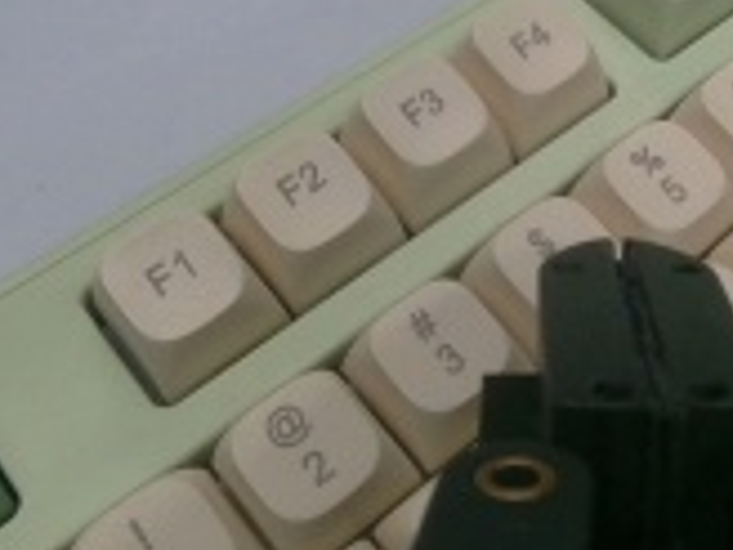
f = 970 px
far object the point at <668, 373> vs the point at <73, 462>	The point at <73, 462>
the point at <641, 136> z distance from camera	0.13 metres
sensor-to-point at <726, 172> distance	0.13 metres
